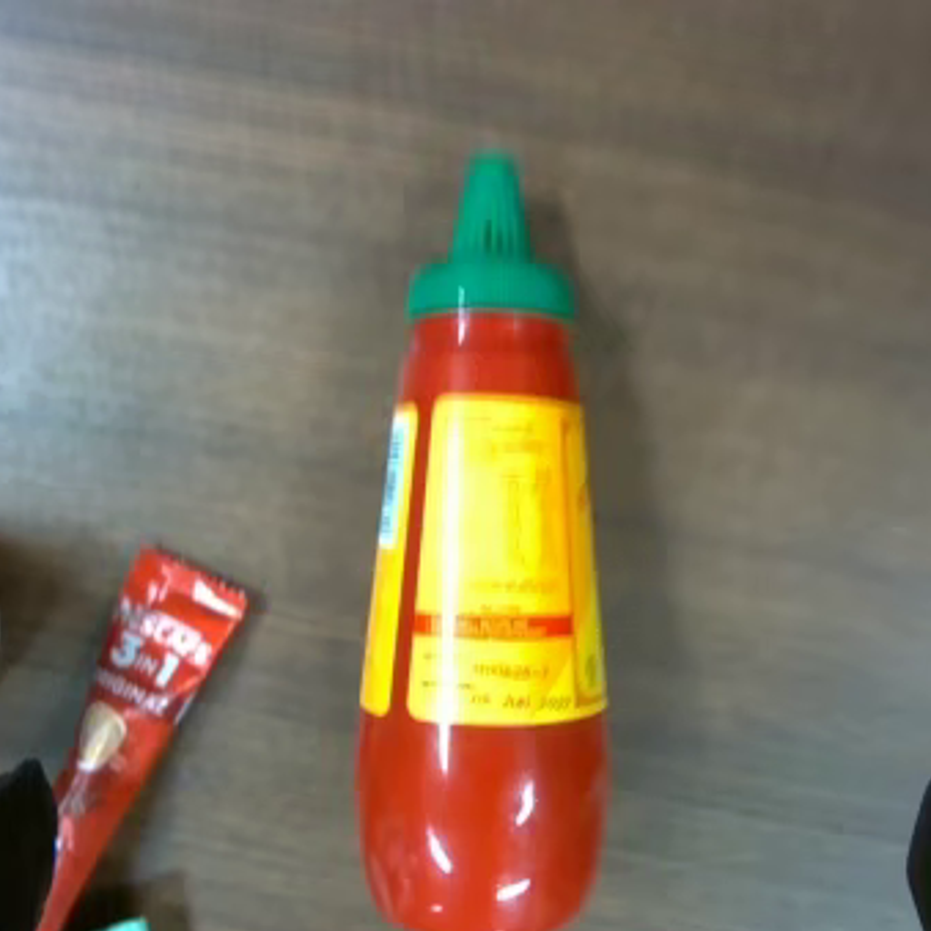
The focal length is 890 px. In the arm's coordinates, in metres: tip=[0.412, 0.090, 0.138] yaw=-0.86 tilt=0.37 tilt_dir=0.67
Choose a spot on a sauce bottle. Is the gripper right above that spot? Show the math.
Sauce bottle: at (490, 646)
Going straight down, the gripper lands at: (478, 622)
Offset right in the picture ≈ 0.003 m
Offset up in the picture ≈ -0.006 m
Picture right, in the arm's axes = (cos(yaw), sin(yaw)) = (cos(-0.86), sin(-0.86)) = (0.652, -0.758)
Picture up, in the arm's axes = (-sin(yaw), cos(yaw)) = (0.758, 0.652)
Move = offset right · picture right + offset up · picture up = 0.003 · (0.652, -0.758) + (-0.006) · (0.758, 0.652) = (-0.003, -0.006) m
New position = tip + move = (0.412, 0.090) + (-0.003, -0.006) = (0.409, 0.084) m
Length of the move = √((-0.003)² + (-0.006)²) = 0.007 m
Lined up (within 0.02 m)? 0.007 < 0.02, so yes
